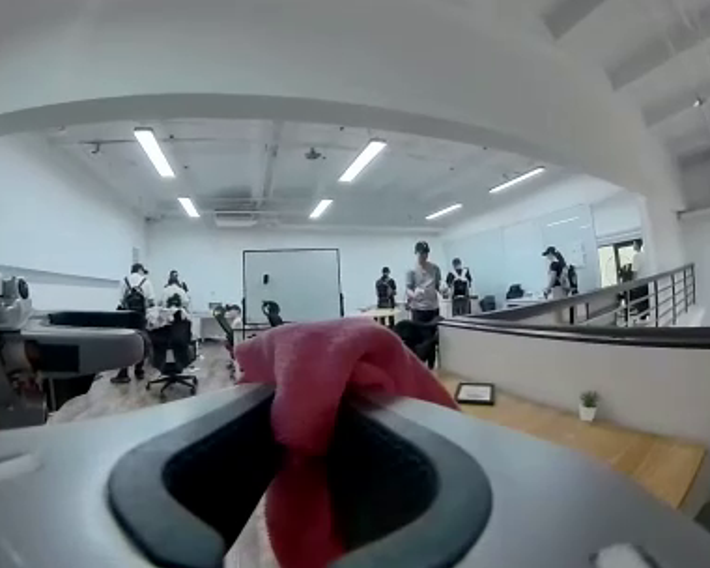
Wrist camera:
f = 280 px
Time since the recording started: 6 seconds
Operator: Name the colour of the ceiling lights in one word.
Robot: White
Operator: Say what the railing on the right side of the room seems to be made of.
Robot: The railing seems to be made of metal.
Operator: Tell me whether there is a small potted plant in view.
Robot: Yes, there is.
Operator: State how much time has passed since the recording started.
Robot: 6 seconds have passed since the recording started.
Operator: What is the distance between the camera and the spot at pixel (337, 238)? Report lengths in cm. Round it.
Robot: 532
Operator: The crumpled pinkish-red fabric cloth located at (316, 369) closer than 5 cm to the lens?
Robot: no
